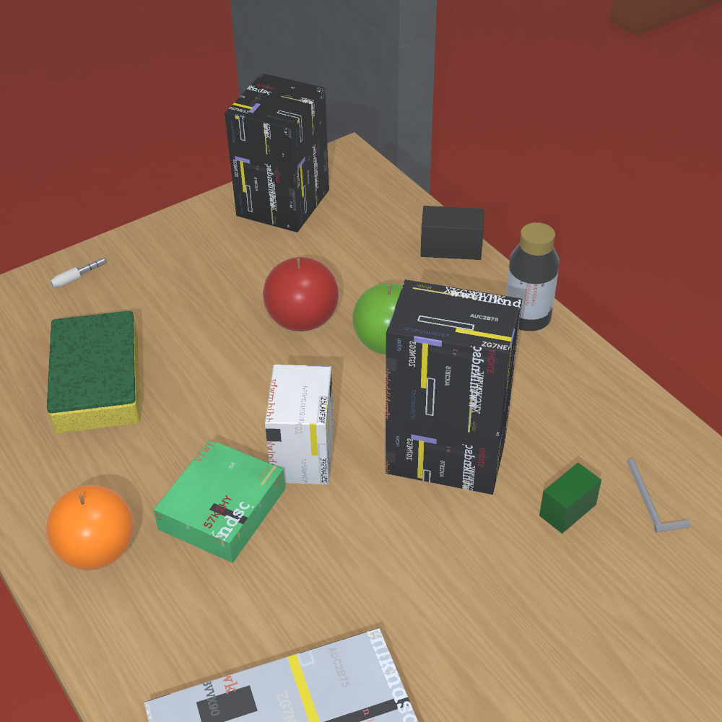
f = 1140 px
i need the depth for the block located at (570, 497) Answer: The block located at (570, 497) sits about 878 millimetres away.
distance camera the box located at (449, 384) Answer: Around 846 millimetres.
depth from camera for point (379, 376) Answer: Around 1019 millimetres.
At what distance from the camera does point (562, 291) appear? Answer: 2454 millimetres, roughly.
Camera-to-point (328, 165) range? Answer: It's about 1189 millimetres away.
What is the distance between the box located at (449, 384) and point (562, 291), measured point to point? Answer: They're about 1659 millimetres apart.
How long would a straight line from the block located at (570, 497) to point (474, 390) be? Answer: About 119 millimetres apart.
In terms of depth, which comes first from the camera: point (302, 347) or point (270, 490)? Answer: Going with point (270, 490).
